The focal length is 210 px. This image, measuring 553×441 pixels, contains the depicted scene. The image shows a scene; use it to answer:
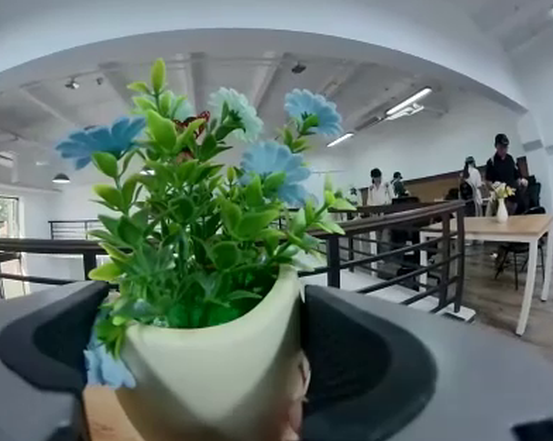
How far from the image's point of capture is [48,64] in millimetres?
647

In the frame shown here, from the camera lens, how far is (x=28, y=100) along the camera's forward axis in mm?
1948

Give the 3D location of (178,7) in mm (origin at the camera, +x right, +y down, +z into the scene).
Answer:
(-513, -1330, 838)

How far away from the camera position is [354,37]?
4.021 ft

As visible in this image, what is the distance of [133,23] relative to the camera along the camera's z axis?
2.485 ft

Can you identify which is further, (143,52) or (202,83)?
(202,83)

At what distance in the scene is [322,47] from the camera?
128.1 centimetres

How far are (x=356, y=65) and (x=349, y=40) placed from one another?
3.066 meters

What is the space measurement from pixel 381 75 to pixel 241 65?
9.701 ft

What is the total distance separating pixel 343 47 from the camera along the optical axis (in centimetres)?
129.8

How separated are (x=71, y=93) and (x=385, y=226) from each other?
5397mm

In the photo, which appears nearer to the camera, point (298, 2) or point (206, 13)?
point (206, 13)

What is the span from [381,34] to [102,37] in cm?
202.5

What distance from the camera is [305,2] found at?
1.110m

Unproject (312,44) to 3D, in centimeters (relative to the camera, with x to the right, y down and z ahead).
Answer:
(33.3, -119.3, 123.9)

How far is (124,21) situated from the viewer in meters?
0.736

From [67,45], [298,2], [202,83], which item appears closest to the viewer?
[67,45]
